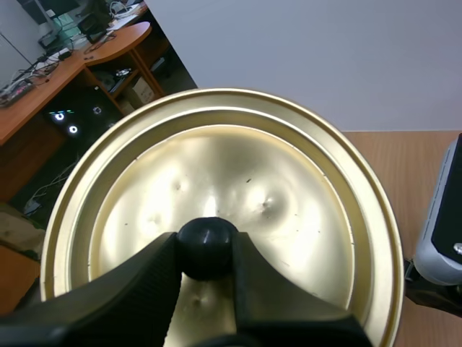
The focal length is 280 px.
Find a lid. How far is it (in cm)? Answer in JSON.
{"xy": [247, 158], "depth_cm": 15.2}
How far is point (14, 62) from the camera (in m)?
2.12
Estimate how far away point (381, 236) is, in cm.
12.3
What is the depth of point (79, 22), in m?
2.09
